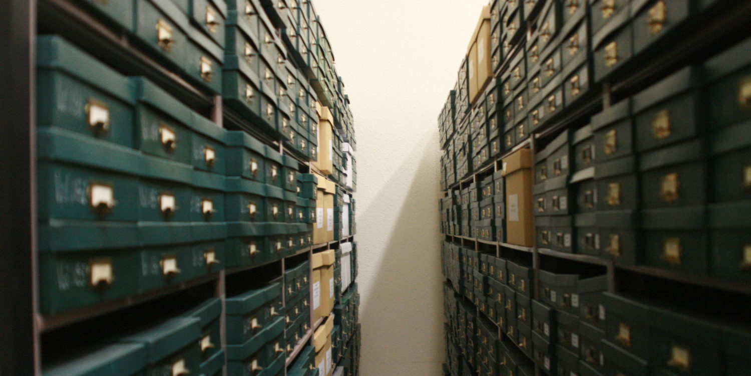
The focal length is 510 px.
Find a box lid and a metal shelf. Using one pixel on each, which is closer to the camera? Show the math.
Box lid: pixel (82, 67), depth: about 86.6 cm
Metal shelf: pixel (116, 304), depth: about 97.0 cm
Comparison: 86.6 < 97.0
Answer: box lid
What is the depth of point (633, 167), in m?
1.222
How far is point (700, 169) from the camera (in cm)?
101.5
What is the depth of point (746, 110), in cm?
92.2
